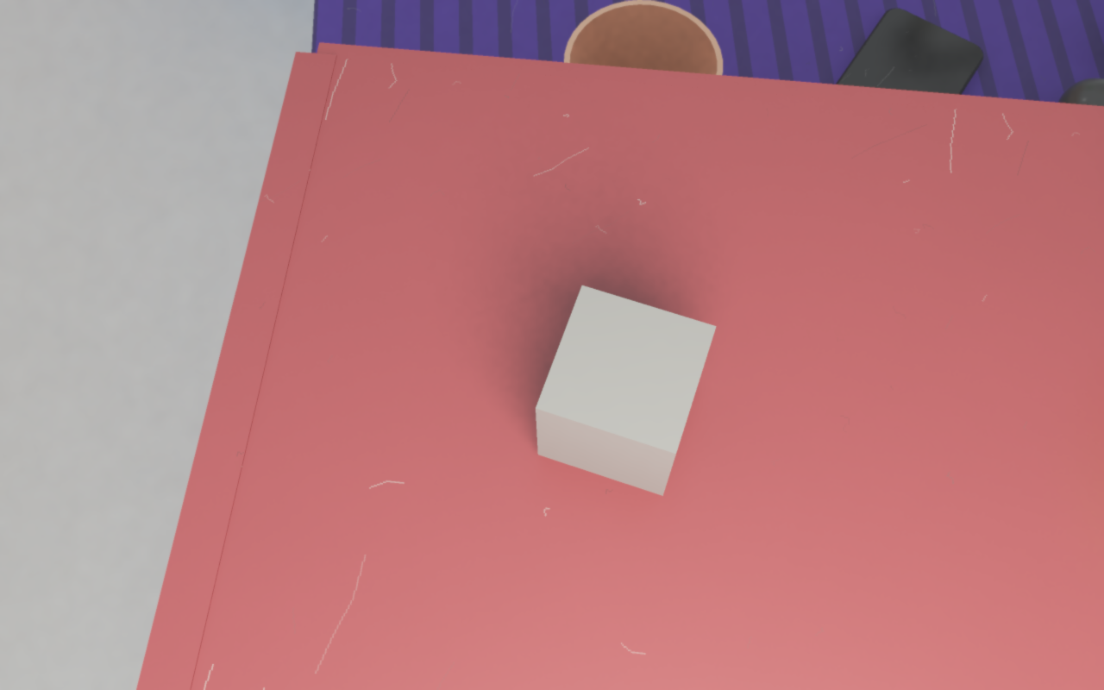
Prompt: What distance separates the point at (960,44) from the camera?
Response: 707 millimeters.

Prompt: From the camera, how far is the block at (621,389)?
Response: 188 millimeters.

Prompt: Which has the lower depth value, the point at (793,231) or the point at (700,14)?
Response: The point at (793,231).

Prompt: How far would I have to move to get from the point at (960,44) to the block at (621,389) in a straight line?
Response: 612 millimeters.

Prompt: Which sits closer to the camera, the point at (64,479) or the point at (942,372), in this frame?
Response: The point at (942,372).

Prompt: If I drew a straight line from the point at (793,231) to the point at (700,14), how long would it be?
Response: 539 millimeters.

Prompt: Tell me the distance from the camera to the point at (404,68).
Response: 247 millimeters.

Prompt: How far off is the point at (404,68) from the point at (64,479)?
Response: 1408 millimeters.

